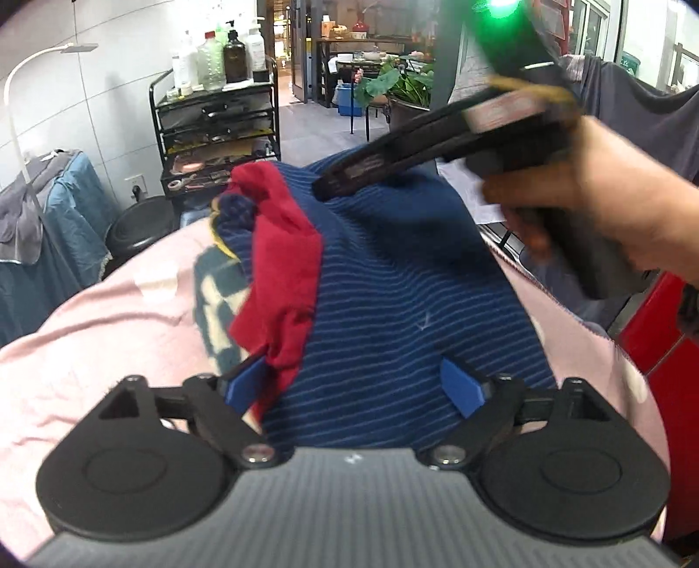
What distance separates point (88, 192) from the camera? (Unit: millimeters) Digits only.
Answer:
815
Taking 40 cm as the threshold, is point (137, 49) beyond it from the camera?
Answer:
yes
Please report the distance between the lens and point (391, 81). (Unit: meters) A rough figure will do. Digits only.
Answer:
1.99
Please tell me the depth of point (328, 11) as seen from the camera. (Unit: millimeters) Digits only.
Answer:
2931
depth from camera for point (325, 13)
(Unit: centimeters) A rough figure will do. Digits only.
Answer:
293
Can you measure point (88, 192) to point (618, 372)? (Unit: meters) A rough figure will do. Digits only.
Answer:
1.41
